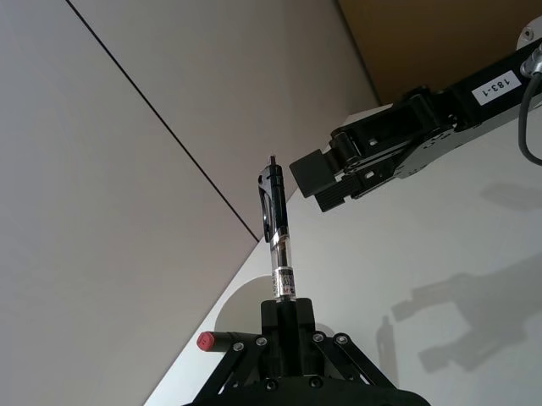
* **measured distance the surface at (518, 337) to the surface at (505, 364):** 2.7 cm
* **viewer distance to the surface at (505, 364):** 26.8 cm
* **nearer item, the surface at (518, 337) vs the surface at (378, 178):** the surface at (378, 178)
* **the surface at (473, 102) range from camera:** 16.4 cm
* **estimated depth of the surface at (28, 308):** 37.3 cm
